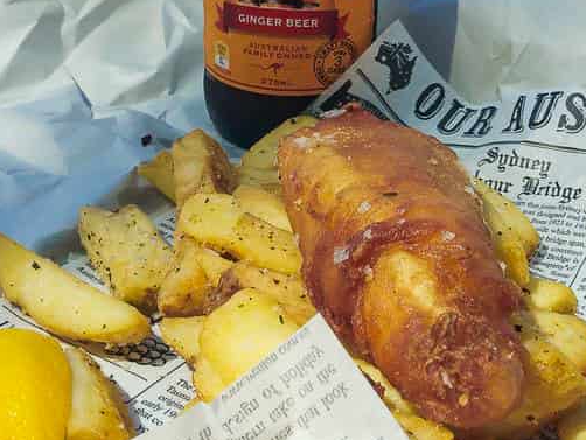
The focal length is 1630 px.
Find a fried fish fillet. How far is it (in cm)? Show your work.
Position in the image: (403, 264)
Opposite edges: (322, 120), (495, 419)
Size in the image = √((495 − 322)² + (419 − 120)²) = 345 px
Physical size ≈ 11.0 cm
Depth = focal length × physical size / size in the image = 1630 × 11.0 / 345 = 52.0 cm
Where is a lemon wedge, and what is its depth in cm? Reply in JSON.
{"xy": [18, 391], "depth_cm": 52.6}
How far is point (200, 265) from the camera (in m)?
0.583
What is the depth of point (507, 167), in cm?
67.9
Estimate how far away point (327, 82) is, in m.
0.727
